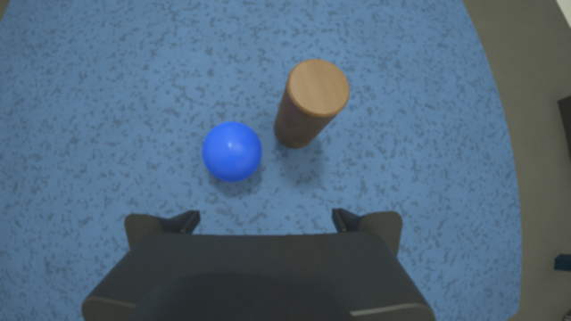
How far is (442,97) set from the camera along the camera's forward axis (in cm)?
23.1

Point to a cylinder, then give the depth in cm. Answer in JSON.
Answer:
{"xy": [310, 102], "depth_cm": 12.7}

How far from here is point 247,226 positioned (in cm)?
18.9

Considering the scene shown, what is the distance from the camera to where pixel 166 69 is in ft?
0.654

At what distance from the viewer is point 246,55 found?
21.0cm

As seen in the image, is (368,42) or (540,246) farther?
(540,246)

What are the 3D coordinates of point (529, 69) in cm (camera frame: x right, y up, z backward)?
(199.6, 74.8, -148.5)

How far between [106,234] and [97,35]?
183 millimetres

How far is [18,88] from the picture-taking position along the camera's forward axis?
0.575 ft

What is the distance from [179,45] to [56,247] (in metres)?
0.204

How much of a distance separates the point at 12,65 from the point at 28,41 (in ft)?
0.109

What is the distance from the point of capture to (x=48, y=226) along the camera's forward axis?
0.537 feet

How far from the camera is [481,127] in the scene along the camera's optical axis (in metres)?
0.234

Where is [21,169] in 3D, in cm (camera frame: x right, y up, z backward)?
(-24.4, -0.9, -16.6)

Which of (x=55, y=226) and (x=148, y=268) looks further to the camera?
(x=55, y=226)

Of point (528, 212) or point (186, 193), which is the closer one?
point (186, 193)

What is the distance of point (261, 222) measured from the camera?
0.190 meters

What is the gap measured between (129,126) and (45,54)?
14.9 centimetres

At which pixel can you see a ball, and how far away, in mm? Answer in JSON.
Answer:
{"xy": [232, 152], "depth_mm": 156}
